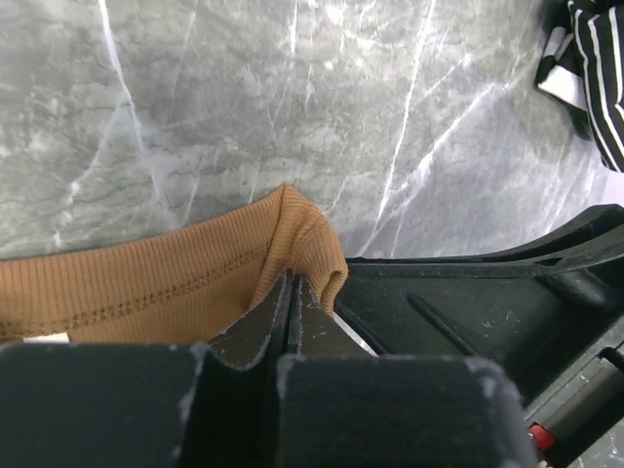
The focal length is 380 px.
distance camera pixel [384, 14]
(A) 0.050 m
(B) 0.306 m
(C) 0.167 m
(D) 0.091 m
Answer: (C) 0.167 m
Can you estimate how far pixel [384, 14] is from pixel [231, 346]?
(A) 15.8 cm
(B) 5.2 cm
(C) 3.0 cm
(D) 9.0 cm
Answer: (A) 15.8 cm
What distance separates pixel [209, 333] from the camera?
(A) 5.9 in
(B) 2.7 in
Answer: (A) 5.9 in
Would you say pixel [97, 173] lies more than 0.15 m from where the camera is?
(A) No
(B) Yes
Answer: (A) No
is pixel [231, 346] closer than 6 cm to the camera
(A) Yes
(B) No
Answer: (B) No
